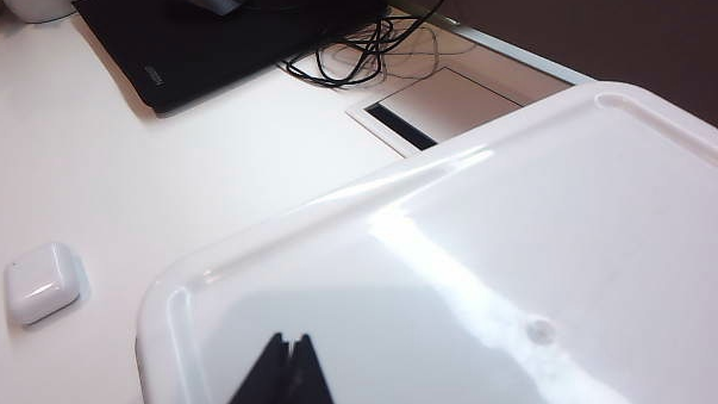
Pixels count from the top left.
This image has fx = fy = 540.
Prompt: my fingertips and the small white case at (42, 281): how far apart?
Response: 31.8 cm

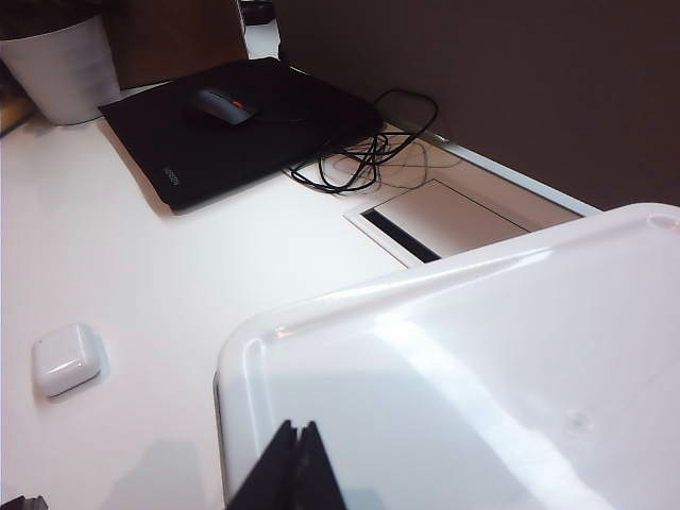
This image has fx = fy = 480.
Prompt: my fingertips and the small white case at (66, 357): how far apart?
Response: 31.7 cm

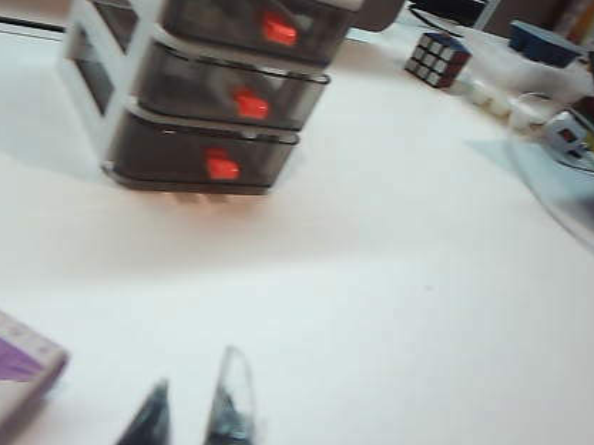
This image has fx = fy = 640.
Prompt: my fingertips and the drawer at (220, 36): how far apart?
Response: 31.7 cm

